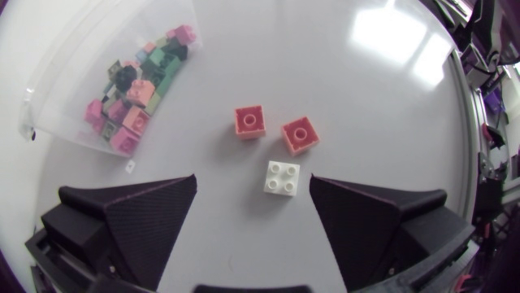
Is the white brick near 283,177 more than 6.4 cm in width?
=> Nope.
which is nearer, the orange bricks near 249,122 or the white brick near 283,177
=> The white brick.
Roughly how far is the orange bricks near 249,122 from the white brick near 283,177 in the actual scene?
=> 7.1 cm.
